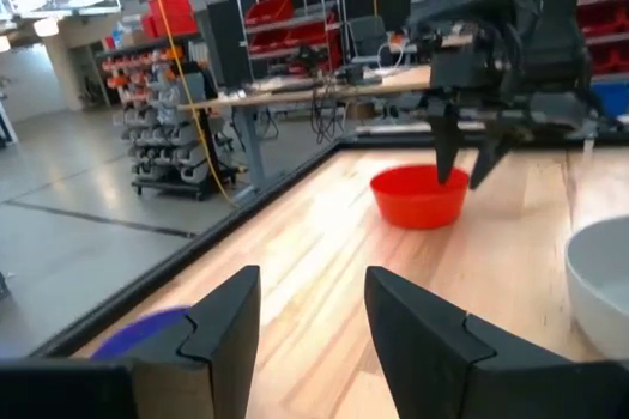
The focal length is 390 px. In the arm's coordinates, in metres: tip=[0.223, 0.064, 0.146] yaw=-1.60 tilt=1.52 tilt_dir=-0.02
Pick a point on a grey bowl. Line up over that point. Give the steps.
Grey bowl: pixel (614, 249)
Going straight down, the gripper lands: below the picture
Offset right in the picture ≈ 0.246 m
Offset up in the picture ≈ 0.183 m
Picture right, in the arm's axes = (cos(yaw), sin(yaw)) = (cos(-1.60), sin(-1.60)) = (-0.029, -1.000)
Picture up, in the arm's axes = (-sin(yaw), cos(yaw)) = (1.000, -0.029)
Move = offset right * picture right + offset up * picture up = 0.246 * (-0.029, -1.000) + 0.183 * (1.000, -0.029) = (0.176, -0.251) m
New position = tip + move = (0.223, 0.064) + (0.176, -0.251) = (0.399, -0.187) m
Distance to move = sqrt(0.176^2 + (-0.251)^2) = 0.307 m
Lined up before moving (within 0.02 m)? 0.307 >= 0.02, so no
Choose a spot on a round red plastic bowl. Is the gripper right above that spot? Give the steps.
Round red plastic bowl: pixel (418, 204)
Going straight down, the gripper lands: below the picture
Offset right in the picture ≈ 0.135 m
Offset up in the picture ≈ 0.329 m
Picture right, in the arm's axes = (cos(yaw), sin(yaw)) = (cos(-1.60), sin(-1.60)) = (-0.029, -1.000)
Picture up, in the arm's axes = (-sin(yaw), cos(yaw)) = (1.000, -0.029)
Move = offset right * picture right + offset up * picture up = 0.135 * (-0.029, -1.000) + 0.329 * (1.000, -0.029) = (0.325, -0.145) m
New position = tip + move = (0.223, 0.064) + (0.325, -0.145) = (0.548, -0.081) m
Distance to move = sqrt(0.325^2 + (-0.145)^2) = 0.356 m
Lined up (within 0.02 m)? 0.356 >= 0.02, so no
